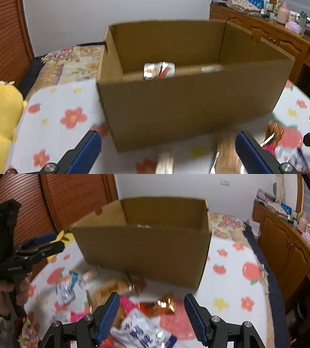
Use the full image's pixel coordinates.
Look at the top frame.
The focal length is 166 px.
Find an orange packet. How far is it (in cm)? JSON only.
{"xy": [159, 70], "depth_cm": 36.1}
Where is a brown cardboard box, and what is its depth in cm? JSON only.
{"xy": [192, 106], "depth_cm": 19.8}
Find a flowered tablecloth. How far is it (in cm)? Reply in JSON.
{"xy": [63, 116], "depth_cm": 26.4}
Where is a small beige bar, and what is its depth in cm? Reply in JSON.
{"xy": [165, 166], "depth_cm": 19.0}
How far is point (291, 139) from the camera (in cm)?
23.2
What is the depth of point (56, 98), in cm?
30.5
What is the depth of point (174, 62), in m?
0.421
